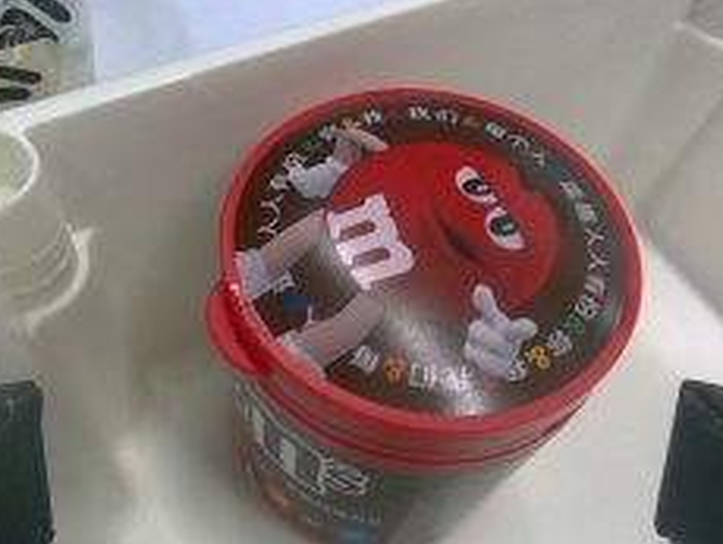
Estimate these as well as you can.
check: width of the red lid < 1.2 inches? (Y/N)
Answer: N
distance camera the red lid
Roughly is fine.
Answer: approximately 4 inches
